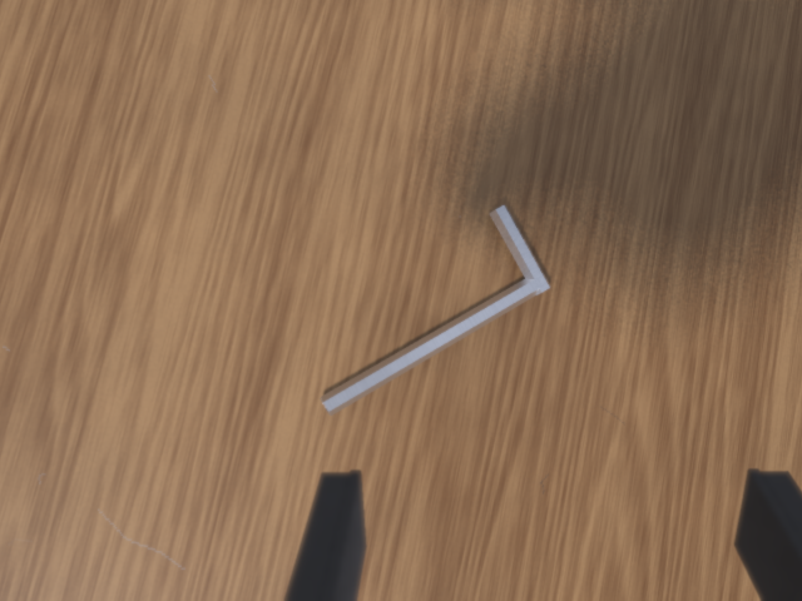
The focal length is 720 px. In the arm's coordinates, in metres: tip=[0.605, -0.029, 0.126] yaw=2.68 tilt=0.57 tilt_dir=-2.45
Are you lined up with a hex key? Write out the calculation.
Hex key: at (453, 328)
Going straight down, the gripper lands at: (412, 442)
Error right in the image ~ 0.009 m
Error up in the image ~ 0.026 m
Image right, in the arm's axes = (cos(yaw), sin(yaw)) = (cos(2.68), sin(2.68)) = (-0.895, 0.445)
Image up, in the arm's axes = (-sin(yaw), cos(yaw)) = (-0.445, -0.895)
Move = error right * image right + error up * image up = 0.009 * (-0.895, 0.445) + 0.026 * (-0.445, -0.895) = (-0.020, -0.019) m
Goal = tip + move = (0.605, -0.029) + (-0.020, -0.019) = (0.585, -0.048) m
Length of the move = sqrt((-0.020)**2 + (-0.019)**2) = 0.028 m
Lined up (within 0.02 m)? 0.028 >= 0.02, so no
